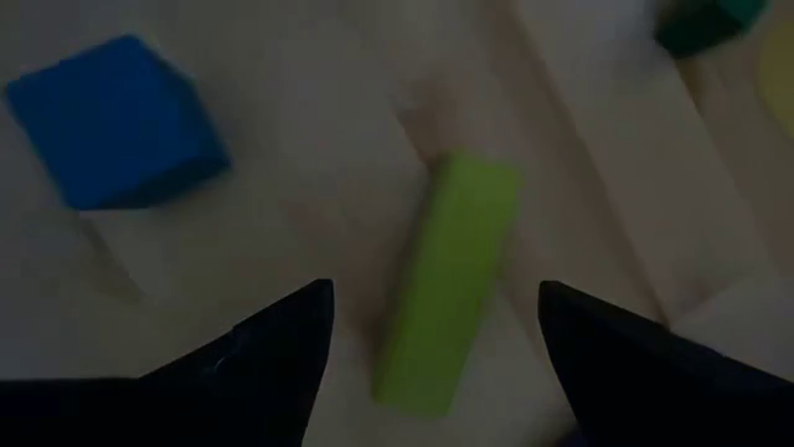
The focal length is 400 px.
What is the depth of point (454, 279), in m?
0.117
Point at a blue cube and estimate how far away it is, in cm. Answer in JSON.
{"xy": [118, 118], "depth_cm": 8.5}
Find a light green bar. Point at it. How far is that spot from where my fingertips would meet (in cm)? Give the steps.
Where the fingertips would meet: pixel (439, 293), depth ≈ 10.9 cm
Light green bar: pixel (448, 279), depth ≈ 11.7 cm
Forward = object depth - fingertip depth = 11.7 - 10.9 = 0.8 cm
Right of the fingertips ≈ 0.4 cm
Down from the fingertips ≈ -0.3 cm
Total distance = sqrt(forward^2 + right^2 + down^2) = sqrt(0.8^2 + 0.4^2 + (-0.3)^2) = 0.9 cm
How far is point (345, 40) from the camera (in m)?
0.119
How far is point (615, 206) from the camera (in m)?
0.135
